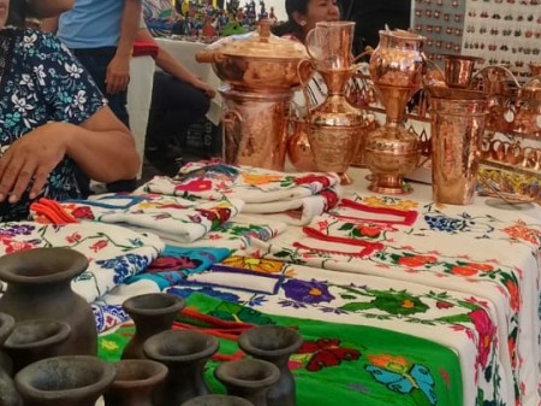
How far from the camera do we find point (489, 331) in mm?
1307

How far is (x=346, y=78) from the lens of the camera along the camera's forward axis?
1.99 metres

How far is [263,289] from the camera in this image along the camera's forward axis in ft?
4.40

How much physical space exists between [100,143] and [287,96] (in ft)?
1.62

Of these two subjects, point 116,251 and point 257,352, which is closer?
point 257,352

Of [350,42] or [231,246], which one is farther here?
[350,42]

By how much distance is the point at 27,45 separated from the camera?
179 centimetres

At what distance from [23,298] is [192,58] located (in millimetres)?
4711

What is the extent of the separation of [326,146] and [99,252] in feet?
2.48

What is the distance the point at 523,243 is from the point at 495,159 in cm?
56

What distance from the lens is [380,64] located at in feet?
6.39

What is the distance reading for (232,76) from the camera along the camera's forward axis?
2013 mm

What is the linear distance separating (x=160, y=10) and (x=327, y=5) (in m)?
2.50

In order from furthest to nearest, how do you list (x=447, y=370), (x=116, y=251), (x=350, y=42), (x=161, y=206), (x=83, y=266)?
(x=350, y=42)
(x=161, y=206)
(x=116, y=251)
(x=447, y=370)
(x=83, y=266)

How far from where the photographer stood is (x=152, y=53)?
15.6ft

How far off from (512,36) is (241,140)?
0.72 m

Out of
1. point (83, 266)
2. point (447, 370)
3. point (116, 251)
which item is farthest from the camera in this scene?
point (116, 251)

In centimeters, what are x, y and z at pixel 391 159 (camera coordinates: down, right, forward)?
(-10, 27, 194)

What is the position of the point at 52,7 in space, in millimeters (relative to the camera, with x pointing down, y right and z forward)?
(-551, -615, 2513)

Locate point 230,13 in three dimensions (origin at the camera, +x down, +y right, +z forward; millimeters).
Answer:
(-1250, -267, 5819)

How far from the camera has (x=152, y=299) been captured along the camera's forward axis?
0.88 meters

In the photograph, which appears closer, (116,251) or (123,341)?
(123,341)

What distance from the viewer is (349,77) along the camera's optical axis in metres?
2.03
